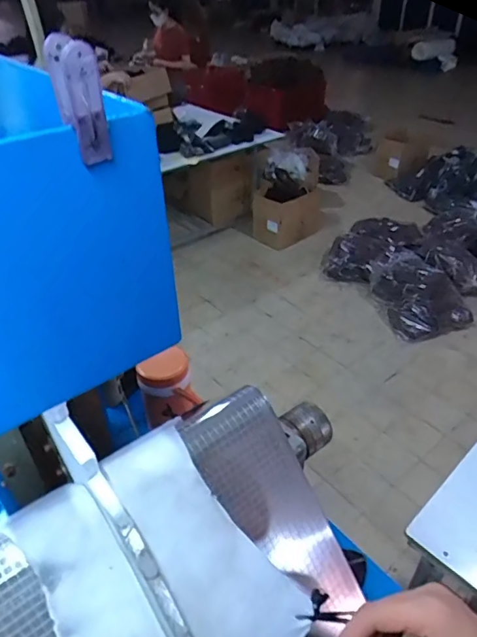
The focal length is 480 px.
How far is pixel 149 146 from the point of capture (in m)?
0.322

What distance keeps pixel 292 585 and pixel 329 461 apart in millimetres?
1631

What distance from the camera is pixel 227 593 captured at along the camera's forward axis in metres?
0.569

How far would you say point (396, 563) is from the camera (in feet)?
6.484

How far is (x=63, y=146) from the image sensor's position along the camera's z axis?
11.27 inches

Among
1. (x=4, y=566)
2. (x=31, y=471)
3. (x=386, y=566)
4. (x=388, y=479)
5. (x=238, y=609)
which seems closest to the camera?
(x=4, y=566)

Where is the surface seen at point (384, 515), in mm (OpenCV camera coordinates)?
(637, 856, 2079)

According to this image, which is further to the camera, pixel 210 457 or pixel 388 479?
pixel 388 479

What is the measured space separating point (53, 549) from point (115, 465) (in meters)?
0.107

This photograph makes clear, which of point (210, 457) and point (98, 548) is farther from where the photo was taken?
point (210, 457)

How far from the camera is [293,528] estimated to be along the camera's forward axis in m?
0.644

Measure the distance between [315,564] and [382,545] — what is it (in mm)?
1581

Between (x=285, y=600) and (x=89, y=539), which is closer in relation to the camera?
(x=89, y=539)

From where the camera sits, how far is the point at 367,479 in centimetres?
217.8

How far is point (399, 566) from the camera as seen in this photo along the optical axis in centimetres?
197.4

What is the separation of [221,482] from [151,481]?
0.313 feet

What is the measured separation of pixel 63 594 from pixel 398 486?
6.515ft

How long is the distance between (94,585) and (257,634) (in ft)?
0.701

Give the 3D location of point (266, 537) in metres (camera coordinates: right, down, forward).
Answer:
(0.036, 0.286, 0.623)

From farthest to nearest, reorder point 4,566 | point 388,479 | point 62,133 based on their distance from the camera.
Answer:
point 388,479
point 4,566
point 62,133

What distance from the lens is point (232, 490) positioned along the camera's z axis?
61.2 cm

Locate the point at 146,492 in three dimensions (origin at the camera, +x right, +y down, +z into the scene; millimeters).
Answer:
(-106, 201, 551)

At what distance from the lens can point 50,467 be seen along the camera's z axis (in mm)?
699
